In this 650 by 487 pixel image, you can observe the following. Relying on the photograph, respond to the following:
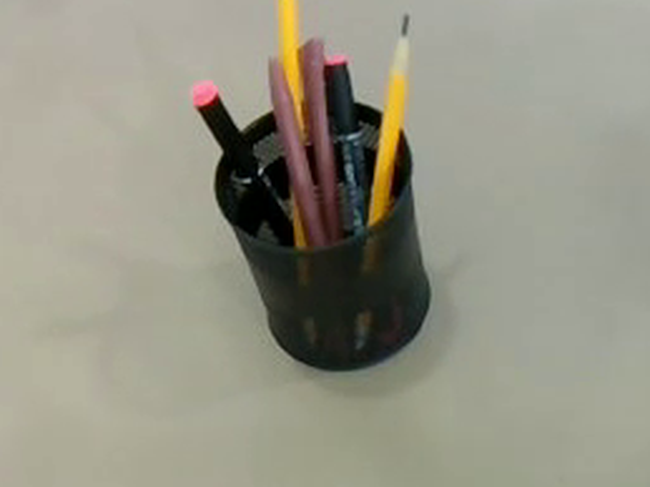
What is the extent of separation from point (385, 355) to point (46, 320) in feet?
0.622

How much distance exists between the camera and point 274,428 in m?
0.422

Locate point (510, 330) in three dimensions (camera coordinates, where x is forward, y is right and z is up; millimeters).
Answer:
(432, 89, -41)

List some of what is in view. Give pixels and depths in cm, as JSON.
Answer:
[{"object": "pens", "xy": [322, 121], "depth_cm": 39.3}, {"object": "pen holder", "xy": [332, 259], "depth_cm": 36.8}]

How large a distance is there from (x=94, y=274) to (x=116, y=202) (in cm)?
5.1

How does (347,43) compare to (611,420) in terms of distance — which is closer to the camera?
(611,420)

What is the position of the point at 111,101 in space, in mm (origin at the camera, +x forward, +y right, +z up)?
(580, -139, 93)

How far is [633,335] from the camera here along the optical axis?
1.370 ft

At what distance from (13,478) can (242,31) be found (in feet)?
1.051

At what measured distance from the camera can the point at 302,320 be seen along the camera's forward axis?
408mm

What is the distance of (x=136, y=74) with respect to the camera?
59.3 cm

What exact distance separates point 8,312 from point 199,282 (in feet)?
0.373

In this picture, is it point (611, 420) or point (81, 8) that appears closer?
point (611, 420)

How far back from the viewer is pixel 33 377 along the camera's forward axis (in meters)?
0.463

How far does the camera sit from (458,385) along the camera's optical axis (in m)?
0.418

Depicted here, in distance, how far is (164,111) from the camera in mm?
565

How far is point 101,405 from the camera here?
17.58 inches

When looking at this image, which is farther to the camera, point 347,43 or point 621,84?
point 347,43
